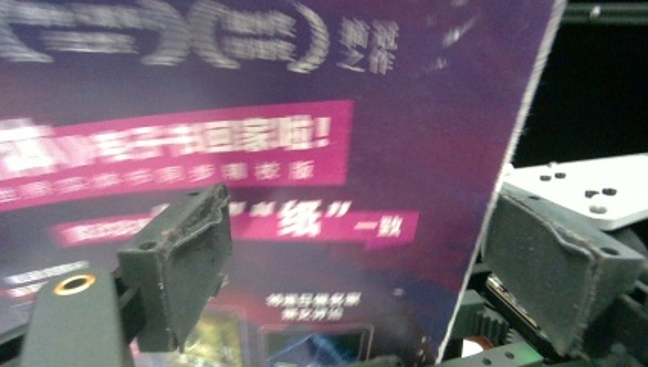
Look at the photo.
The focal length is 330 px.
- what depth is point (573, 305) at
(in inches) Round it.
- 3 inches.
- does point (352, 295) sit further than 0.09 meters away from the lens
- Yes.
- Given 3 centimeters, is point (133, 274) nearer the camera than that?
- No.
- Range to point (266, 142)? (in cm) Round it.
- 12 centimeters.
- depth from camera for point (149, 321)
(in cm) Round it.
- 7 centimeters.
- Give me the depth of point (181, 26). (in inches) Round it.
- 4 inches.
